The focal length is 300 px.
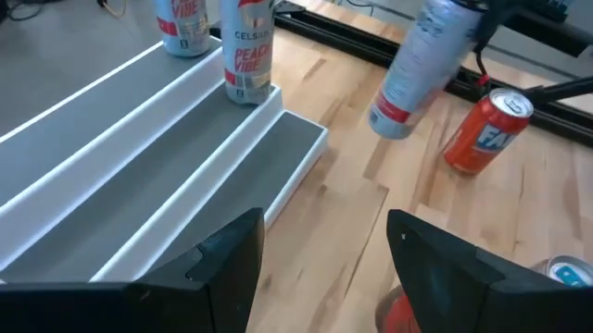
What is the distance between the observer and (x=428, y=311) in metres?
0.079

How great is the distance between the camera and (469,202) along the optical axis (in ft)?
1.407

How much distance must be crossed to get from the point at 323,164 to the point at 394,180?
105 mm

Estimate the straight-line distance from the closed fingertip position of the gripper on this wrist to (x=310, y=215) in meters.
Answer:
0.282

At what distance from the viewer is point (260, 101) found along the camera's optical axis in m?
0.384

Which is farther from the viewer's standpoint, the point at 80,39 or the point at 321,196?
the point at 80,39

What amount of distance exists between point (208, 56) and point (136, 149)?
0.483 feet

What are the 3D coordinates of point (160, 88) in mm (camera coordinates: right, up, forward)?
(-156, 92, 336)

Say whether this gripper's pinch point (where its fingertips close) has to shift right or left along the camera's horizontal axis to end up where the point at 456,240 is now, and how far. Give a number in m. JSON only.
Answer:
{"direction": "right", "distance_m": 0.031}

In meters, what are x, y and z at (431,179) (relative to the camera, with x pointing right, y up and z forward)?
(0.197, -0.016, 0.446)

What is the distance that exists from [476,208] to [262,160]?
0.309 m

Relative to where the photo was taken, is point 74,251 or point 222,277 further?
point 74,251

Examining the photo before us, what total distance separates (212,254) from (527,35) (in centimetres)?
94.5

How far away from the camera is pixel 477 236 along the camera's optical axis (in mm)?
397

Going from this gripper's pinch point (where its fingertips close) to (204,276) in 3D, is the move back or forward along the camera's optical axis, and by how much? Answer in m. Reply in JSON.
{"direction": "back", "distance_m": 0.049}

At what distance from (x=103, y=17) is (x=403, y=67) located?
254.6 cm

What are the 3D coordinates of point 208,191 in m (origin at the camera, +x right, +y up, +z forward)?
(-0.103, -0.026, 0.345)

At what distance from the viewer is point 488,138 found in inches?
15.44

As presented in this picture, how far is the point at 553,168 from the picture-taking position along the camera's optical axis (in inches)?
19.13

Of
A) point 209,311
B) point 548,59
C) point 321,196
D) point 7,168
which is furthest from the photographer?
point 548,59

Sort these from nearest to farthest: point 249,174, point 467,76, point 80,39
point 249,174, point 467,76, point 80,39

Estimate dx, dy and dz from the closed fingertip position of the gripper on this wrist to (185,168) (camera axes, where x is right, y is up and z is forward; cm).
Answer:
(-13.2, 2.0, 21.2)

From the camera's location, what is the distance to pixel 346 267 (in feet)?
1.160

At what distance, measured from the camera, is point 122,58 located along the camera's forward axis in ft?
6.105

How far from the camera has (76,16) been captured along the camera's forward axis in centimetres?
207.4

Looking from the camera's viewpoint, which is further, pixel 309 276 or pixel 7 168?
pixel 309 276

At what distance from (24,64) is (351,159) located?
2.204 metres
